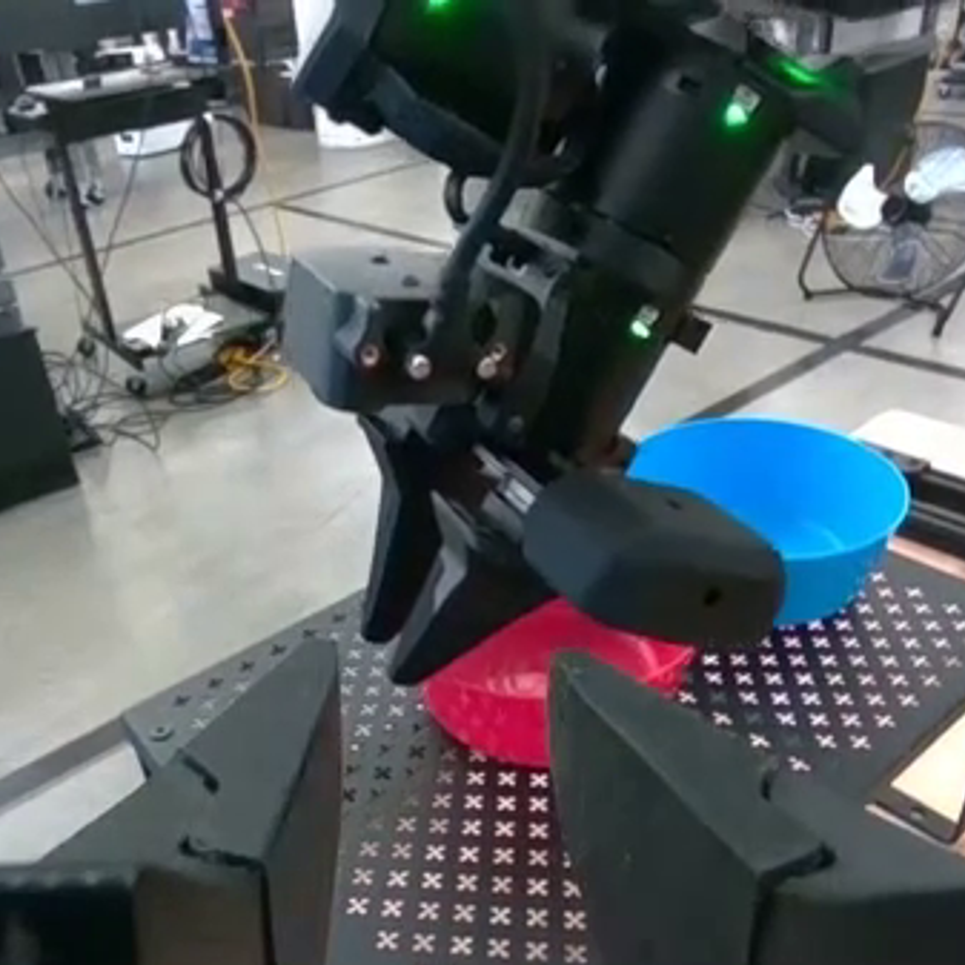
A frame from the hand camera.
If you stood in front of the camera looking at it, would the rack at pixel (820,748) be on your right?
no
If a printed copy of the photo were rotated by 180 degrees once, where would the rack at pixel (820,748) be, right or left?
left
